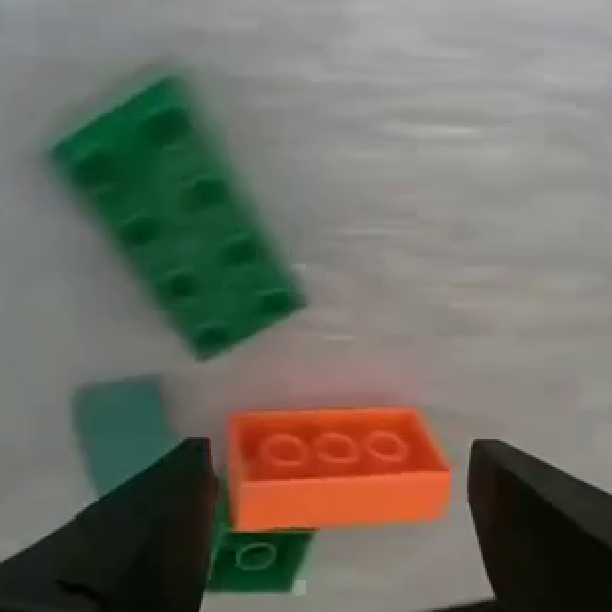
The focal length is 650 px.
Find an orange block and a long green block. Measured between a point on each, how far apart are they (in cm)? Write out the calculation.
Orange block: pixel (330, 467), depth: about 19.1 cm
Long green block: pixel (128, 438), depth: about 18.7 cm
Difference across the image: about 6.0 cm
Depth difference = 19.1 - 18.7 = 0.4 cm
Total distance = sqrt(difference across the image^2 + depth difference^2) = sqrt(6.0^2 + 0.4^2) = 6.0 cm
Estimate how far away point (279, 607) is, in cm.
28.5
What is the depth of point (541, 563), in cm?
7.8
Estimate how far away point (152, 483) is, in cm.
8.6
